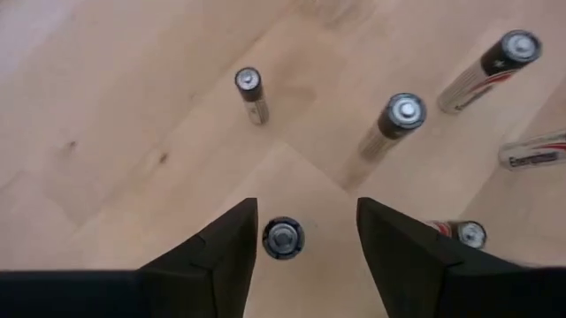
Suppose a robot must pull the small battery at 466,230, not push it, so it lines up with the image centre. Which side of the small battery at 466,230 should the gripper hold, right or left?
left
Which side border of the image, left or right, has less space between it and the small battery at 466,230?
right
